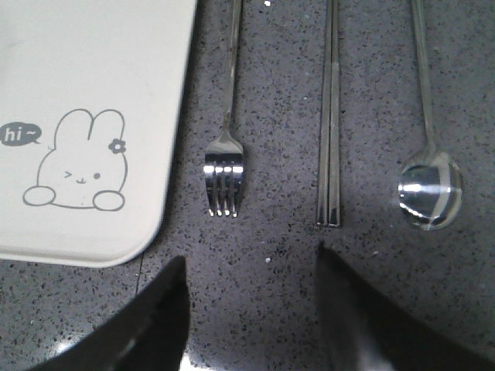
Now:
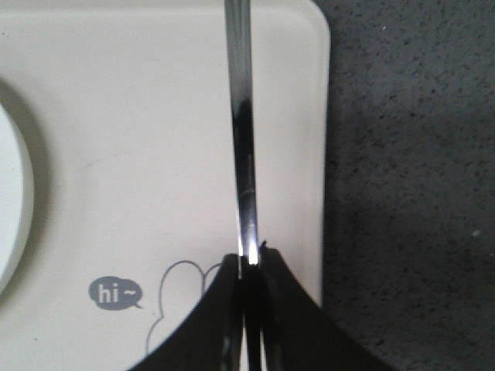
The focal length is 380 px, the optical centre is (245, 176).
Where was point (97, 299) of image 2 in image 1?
[3, 138]
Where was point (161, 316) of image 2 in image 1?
[54, 148]
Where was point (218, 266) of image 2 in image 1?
[105, 112]
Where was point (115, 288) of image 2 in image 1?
[19, 130]
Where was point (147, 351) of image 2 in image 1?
[38, 172]
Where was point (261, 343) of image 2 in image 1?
moved
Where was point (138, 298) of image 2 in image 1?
[37, 136]
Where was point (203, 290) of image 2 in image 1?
[91, 129]
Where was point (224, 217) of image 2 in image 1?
[114, 79]
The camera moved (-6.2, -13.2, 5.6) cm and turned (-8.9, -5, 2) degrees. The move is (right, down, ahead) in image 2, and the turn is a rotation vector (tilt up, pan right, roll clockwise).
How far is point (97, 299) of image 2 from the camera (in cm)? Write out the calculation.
In image 1: (3, 138)
Lens distortion: small
Corrected for the turn = (3, 138) rotated by (8.9, 5, -2) degrees = (40, 88)
Shift in y = 88 - 299 = -211 px
Pixels from centre = 88 - 176 = -88 px
Depth = (focal length * move down - pixels from centre * move ahead) / shift = (380 * (-13.2) - (-88) * 5.6) / (-211) = (-5016 - (-492.8)) / (-211) = -4523.2 / (-211) = 21.4 cm
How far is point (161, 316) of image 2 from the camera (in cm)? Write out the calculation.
In image 1: (54, 148)
Lens distortion: small
Corrected for the turn = (54, 148) rotated by (8.9, 5, -2) degrees = (88, 96)
Shift in y = 96 - 316 = -220 px
Pixels from centre = 96 - 176 = -80 px
Depth = (focal length * move down - pixels from centre * move ahead) / shift = (380 * (-13.2) - (-80) * 5.6) / (-220) = (-5016 - (-448)) / (-220) = -4568 / (-220) = 20.8 cm
